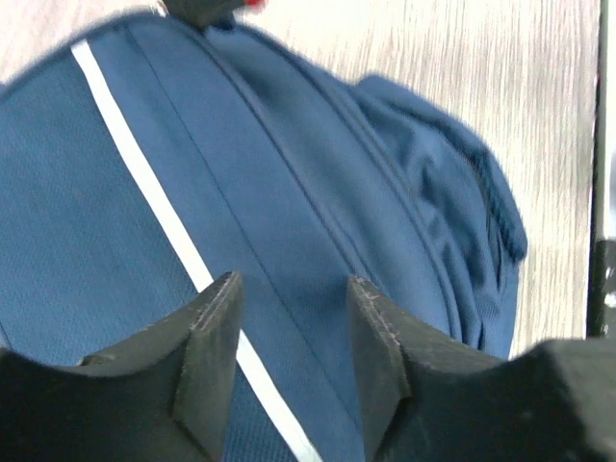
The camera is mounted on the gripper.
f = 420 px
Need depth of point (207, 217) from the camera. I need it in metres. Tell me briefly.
The range from the camera to point (207, 217) is 0.179m.
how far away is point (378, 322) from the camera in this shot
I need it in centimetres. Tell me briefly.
From where the picture was taken, point (378, 322) is about 9.8cm away.
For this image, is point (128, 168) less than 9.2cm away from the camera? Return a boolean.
false
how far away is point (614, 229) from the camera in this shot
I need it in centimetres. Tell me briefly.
In this image, the depth of point (614, 229) is roughly 26.0cm.
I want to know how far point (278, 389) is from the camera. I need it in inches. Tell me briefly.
Point (278, 389) sits 6.6in from the camera.
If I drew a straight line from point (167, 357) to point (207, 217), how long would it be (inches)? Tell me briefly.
Point (207, 217) lies at a distance from point (167, 357) of about 4.4in.
